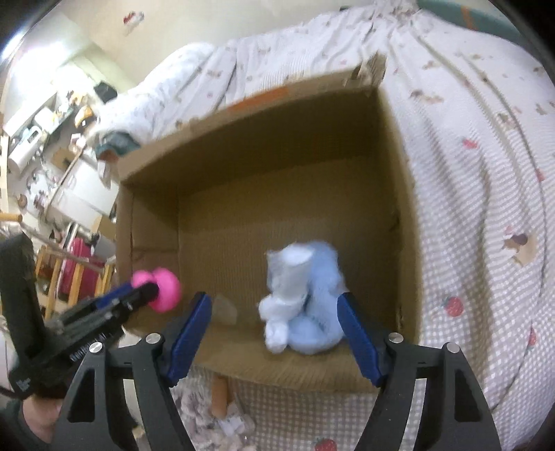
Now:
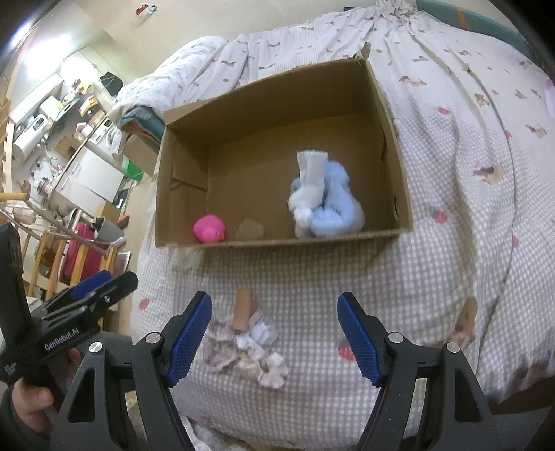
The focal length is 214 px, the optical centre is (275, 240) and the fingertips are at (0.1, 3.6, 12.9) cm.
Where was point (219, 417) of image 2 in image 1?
out of view
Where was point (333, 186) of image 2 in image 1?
[317, 294]
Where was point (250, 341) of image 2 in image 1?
[229, 428]
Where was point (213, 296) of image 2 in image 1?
[191, 374]
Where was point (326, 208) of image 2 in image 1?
[307, 316]
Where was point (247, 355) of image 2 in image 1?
[226, 445]
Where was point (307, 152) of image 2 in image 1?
[283, 254]
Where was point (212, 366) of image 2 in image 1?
[196, 442]
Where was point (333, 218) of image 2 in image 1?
[314, 335]
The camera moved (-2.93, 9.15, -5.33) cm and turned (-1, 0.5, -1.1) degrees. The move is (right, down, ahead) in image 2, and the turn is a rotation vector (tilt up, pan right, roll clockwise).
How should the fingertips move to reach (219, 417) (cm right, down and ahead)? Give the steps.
Same point in image 1: out of view, so can't triangulate
Estimated depth ≈ 19.5 cm
Right of the camera ≈ -7.2 cm
Down from the camera ≈ 22.4 cm
Offset = (right, down, depth) - fingertips = (-7.2, 22.4, 19.5) - (0.1, 3.6, 12.9) = (-7.3, 18.8, 6.6) cm
Between the fingers? no
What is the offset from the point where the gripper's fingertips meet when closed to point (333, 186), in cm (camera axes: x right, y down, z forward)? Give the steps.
Same point in image 1: (317, 294)
Lens distortion: small
With the camera's turn undone = (317, 294) rotated by (1, -0.5, 1.1) degrees = (314, 291)
Parallax in y = 291 - 186 = 105 px
Pixels from centre = 291 - 240 = 51 px
Depth = (focal length * move down - pixels from centre * move ahead) / parallax = (214 * 9.15 - 51 * (-5.33)) / 105 = (1958.1 - (-271.83)) / 105 = 2229.93 / 105 = 21.2 cm
Right of the camera ≈ 6.0 cm
Down from the camera ≈ -5.6 cm
Offset = (right, down, depth) - fingertips = (6.0, -5.6, 21.2) - (0.1, 3.6, 12.9) = (5.9, -9.2, 8.3) cm
Between the fingers? no
